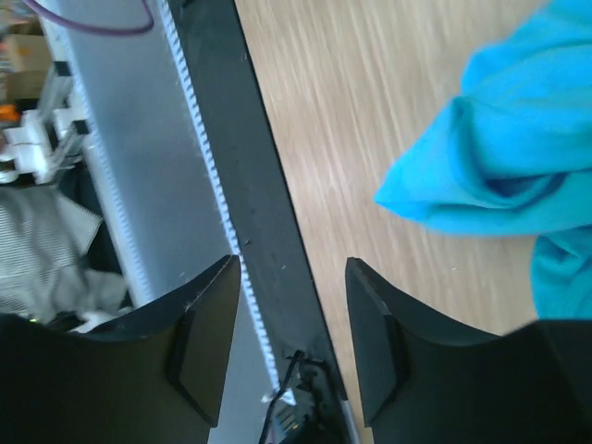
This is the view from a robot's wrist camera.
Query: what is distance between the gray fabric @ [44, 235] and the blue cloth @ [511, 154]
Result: The actual distance between the gray fabric @ [44, 235] and the blue cloth @ [511, 154] is close to 111.5cm.
